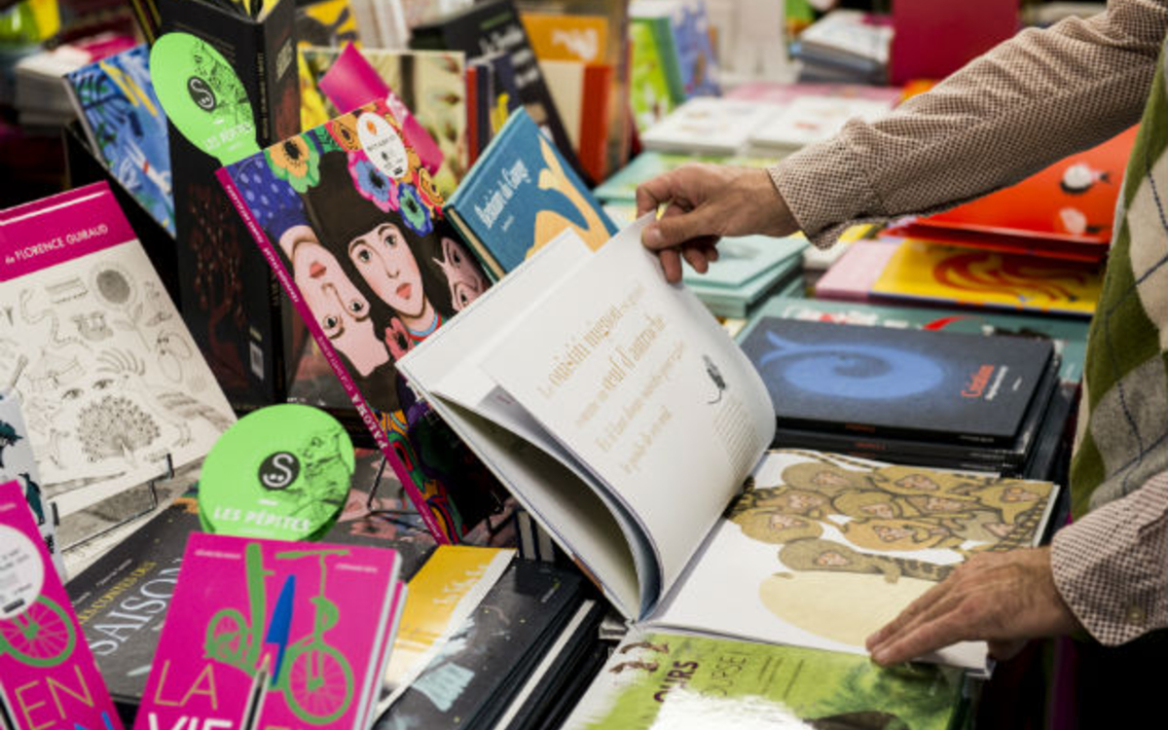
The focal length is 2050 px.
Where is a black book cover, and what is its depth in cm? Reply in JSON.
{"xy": [898, 379], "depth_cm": 160.0}
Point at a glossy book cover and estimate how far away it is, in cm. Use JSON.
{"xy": [366, 273], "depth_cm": 138.0}
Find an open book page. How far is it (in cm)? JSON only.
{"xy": [846, 549], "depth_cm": 136.2}
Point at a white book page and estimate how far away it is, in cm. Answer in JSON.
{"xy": [640, 392], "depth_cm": 132.6}
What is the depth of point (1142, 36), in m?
1.456
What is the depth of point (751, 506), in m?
1.427
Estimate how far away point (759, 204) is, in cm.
151.9
